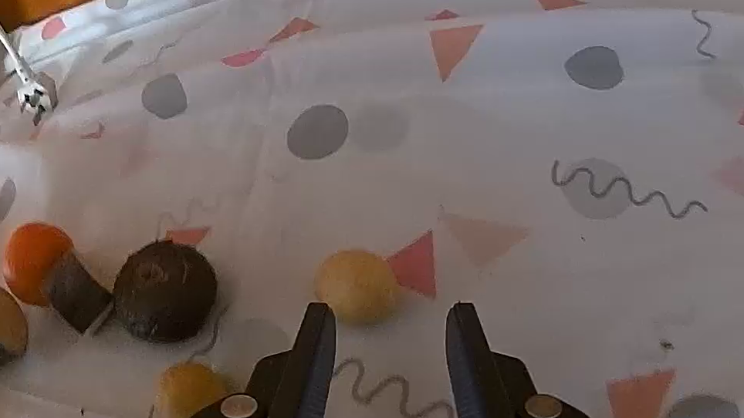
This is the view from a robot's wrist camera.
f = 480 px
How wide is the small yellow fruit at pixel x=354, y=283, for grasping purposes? Roughly 2.7 cm.
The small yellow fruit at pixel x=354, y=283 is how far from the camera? Roughly 14.9 cm.
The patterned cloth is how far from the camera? Roughly 16.8 cm.
